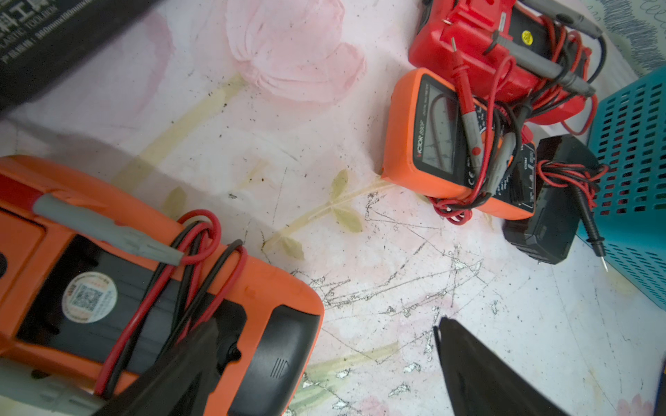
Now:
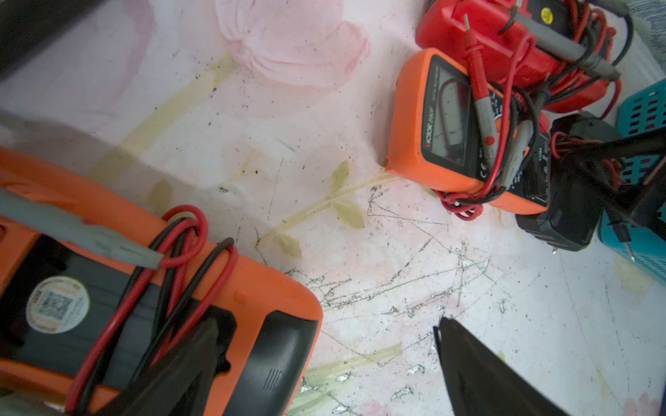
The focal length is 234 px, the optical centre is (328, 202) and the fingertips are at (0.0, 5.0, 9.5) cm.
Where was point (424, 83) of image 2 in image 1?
[415, 100]
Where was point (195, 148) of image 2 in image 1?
[207, 158]
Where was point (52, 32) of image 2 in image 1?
[84, 56]
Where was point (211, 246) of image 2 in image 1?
[223, 247]
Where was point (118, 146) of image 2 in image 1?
[138, 156]
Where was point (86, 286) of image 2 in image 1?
[115, 280]
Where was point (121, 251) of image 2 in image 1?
[148, 248]
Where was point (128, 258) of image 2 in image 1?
[154, 255]
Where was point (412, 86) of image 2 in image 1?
[404, 102]
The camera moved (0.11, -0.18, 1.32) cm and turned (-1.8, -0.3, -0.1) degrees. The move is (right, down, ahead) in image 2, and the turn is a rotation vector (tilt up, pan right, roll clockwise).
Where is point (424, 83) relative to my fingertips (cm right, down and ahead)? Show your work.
Same point in image 1: (415, 100)
Lens distortion: small
With the camera's turn undone = (415, 100) rotated by (1.8, 0.3, 0.1) degrees = (418, 91)
Parallax in y = 91 - 83 = 8 px, too small to triangulate
Depth ≈ 14.9 cm
Right of the camera ≈ 6.1 cm
Down from the camera ≈ -7.1 cm
Offset = (right, down, depth) - fingertips = (6.1, -7.1, 14.9) - (0.0, 5.0, 9.5) = (6.1, -12.1, 5.4) cm
If I closed now, would that point be between the fingertips? no
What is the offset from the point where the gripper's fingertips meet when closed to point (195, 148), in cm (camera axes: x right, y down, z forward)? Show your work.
Same point in image 1: (207, 158)
Lens distortion: small
With the camera's turn undone = (207, 158) rotated by (1.8, 0.3, 0.1) degrees = (208, 150)
Parallax in x = 208 - 195 = 13 px
Pixels from centre = 208 - 328 = -120 px
Depth = (focal length · move right - pixels from centre · move ahead) / parallax = (234 · 0.11 - (-120) · 1.32) / 13 = (25.74 - (-158.4)) / 13 = 184.14 / 13 = 14.2 cm
Right of the camera ≈ -8.1 cm
Down from the camera ≈ -3.0 cm
Offset = (right, down, depth) - fingertips = (-8.1, -3.0, 14.2) - (0.0, 5.0, 9.5) = (-8.1, -8.0, 4.7) cm
If I closed now, would that point be between the fingertips? no
